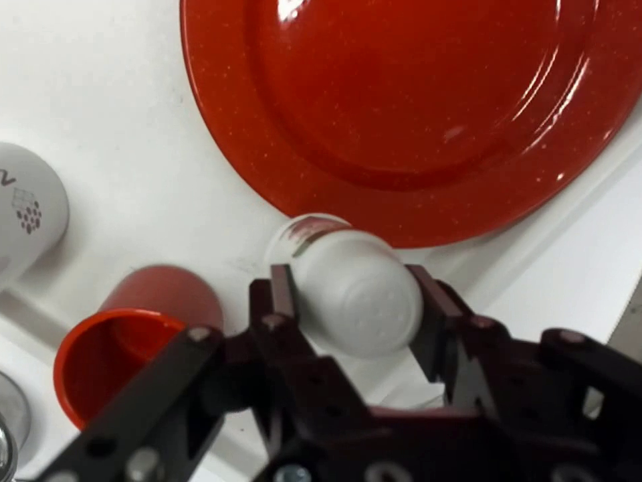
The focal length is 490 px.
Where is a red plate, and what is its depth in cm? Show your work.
Pixel: (406, 116)
Edge pixels: (206, 123), (622, 123)
Size in the image = 622 - 206 = 416 px
True size: about 23.4 cm
Depth = focal length * true size / size in the image = 490 * 23.4 / 416 = 27.6 cm
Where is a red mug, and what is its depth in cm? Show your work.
Pixel: (162, 300)
Edge pixels: (54, 388), (204, 281)
Size in the image = sqrt((204 - 54)^2 + (388 - 281)^2) = 184 px
True size: about 10.7 cm
Depth = focal length * true size / size in the image = 490 * 10.7 / 184 = 28.5 cm
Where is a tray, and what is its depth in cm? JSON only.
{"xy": [47, 75], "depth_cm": 29.4}
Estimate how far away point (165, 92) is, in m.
0.296
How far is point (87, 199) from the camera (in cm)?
31.5
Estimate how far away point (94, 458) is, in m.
0.083
